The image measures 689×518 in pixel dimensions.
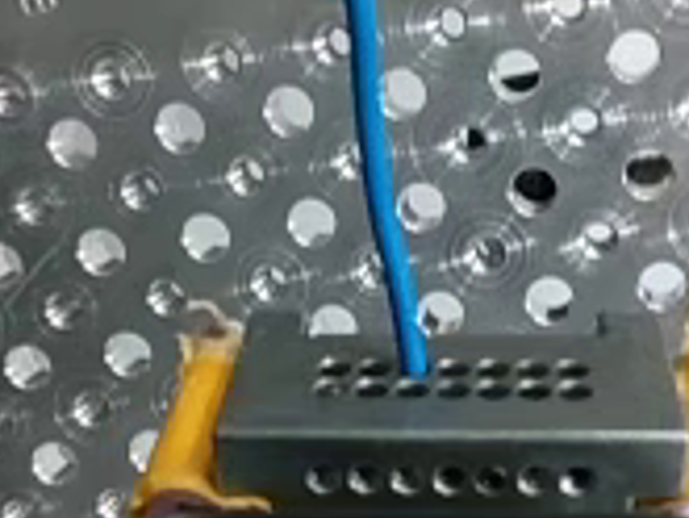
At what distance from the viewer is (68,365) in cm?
24.3

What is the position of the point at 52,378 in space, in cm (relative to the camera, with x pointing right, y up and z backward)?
(-5.6, -2.3, -24.4)

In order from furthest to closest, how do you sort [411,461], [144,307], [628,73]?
[144,307] → [628,73] → [411,461]

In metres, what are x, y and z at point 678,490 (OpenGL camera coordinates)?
(0.033, -0.023, -0.120)

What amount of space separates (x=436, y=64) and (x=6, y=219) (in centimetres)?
8.5

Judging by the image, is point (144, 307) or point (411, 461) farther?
point (144, 307)

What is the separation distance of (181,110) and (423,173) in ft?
0.146

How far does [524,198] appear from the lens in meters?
0.222

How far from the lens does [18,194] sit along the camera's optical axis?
0.236 metres

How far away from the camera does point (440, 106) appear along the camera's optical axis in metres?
0.217

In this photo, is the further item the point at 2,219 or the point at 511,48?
the point at 2,219

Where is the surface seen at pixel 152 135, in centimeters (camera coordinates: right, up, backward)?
(-3.4, 2.2, -22.8)

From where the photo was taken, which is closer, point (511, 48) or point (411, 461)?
point (411, 461)

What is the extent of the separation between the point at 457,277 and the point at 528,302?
14 millimetres

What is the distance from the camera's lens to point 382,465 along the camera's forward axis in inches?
4.80

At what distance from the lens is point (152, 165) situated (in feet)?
0.753

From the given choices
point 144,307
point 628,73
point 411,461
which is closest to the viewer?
point 411,461

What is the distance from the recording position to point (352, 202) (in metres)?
0.224

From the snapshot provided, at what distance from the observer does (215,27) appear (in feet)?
0.724

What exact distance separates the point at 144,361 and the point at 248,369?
0.112 m

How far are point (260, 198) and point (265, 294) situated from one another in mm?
18

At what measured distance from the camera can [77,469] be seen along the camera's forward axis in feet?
0.815

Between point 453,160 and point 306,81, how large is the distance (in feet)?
0.095
